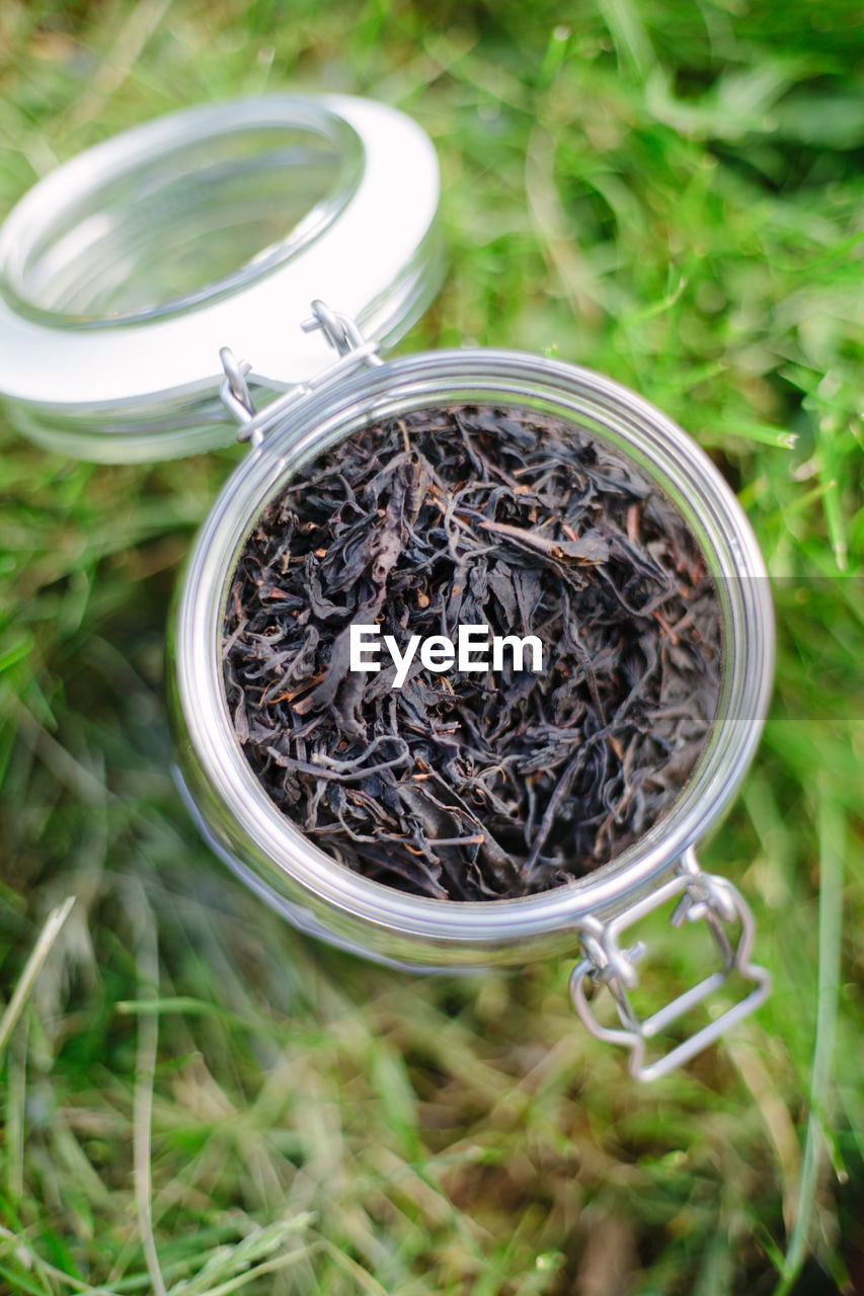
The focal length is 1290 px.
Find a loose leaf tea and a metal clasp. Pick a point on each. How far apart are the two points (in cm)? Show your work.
Loose leaf tea: pixel (453, 725), depth ≈ 20.4 cm
Metal clasp: pixel (624, 973), depth ≈ 19.4 cm
Difference in the image plane ≈ 4.5 cm
Depth difference = 20.4 - 19.4 = 1.0 cm
Distance = √(difference in the image plane² + depth difference²) = √(4.5² + 1.0²) = 4.6 cm
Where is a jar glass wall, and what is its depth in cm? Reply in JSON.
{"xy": [286, 842], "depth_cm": 19.8}
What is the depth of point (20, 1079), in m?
0.259
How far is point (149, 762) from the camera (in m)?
0.284
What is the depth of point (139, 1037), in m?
0.266
